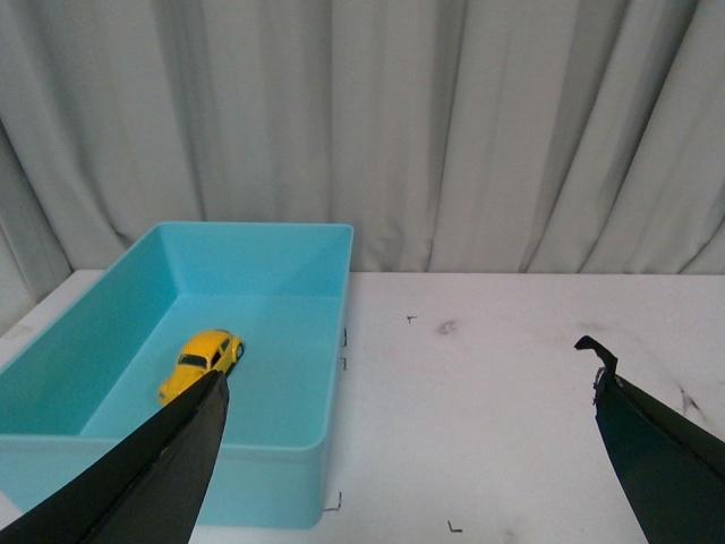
In the left-right direction, the yellow beetle toy seen at [202, 359] is displaced from the claw by 152 mm to the left.
In the pointing direction, the distance still to close between the jaws and the yellow beetle toy seen at [202, 359] is 237 mm.
